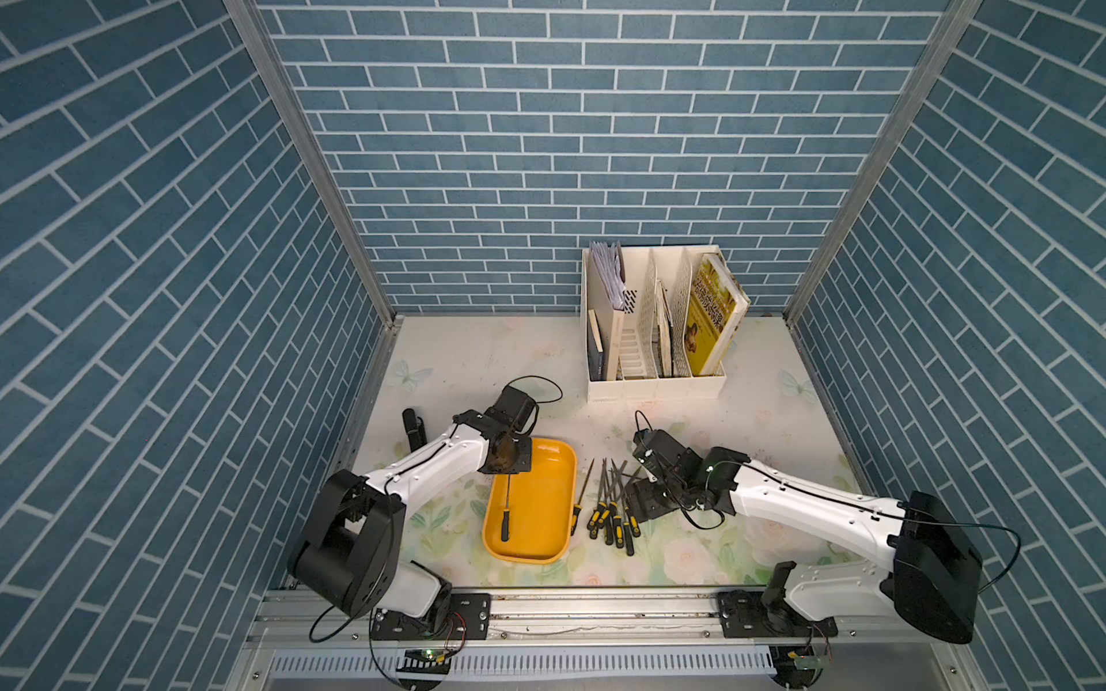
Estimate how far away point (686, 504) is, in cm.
66.4
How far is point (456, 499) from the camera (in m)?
0.892
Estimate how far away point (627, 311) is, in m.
1.164
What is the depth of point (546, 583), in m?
0.791
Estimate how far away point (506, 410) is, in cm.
71.3
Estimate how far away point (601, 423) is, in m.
1.005
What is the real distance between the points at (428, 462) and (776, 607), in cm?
57.7
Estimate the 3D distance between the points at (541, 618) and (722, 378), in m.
0.626
